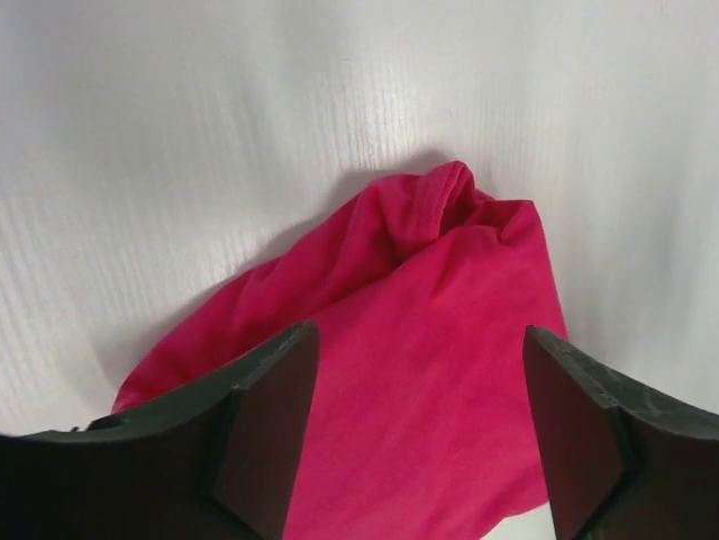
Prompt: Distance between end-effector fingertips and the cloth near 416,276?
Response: ~2.3 inches

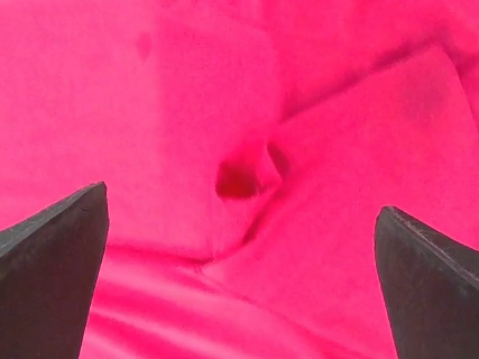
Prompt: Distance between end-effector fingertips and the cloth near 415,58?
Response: ~5.2 inches

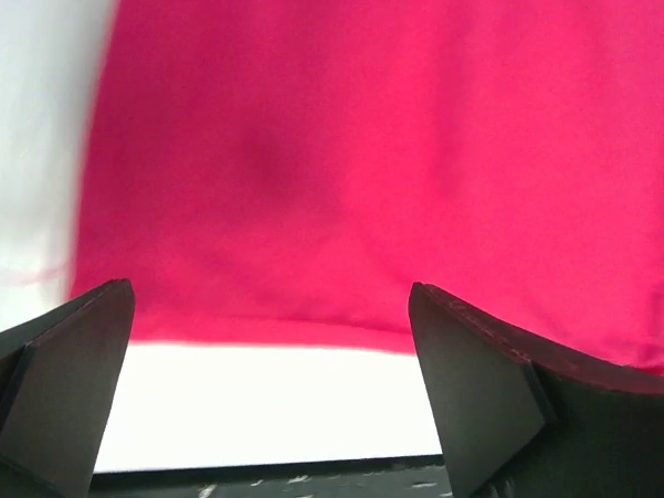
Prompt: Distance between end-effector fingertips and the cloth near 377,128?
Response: ~3.3 inches

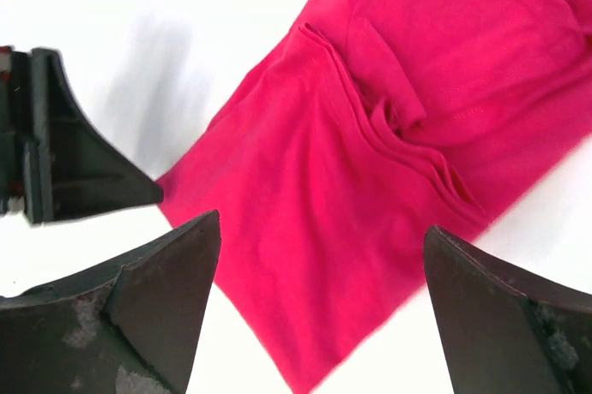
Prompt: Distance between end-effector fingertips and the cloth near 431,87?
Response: ~6.1 inches

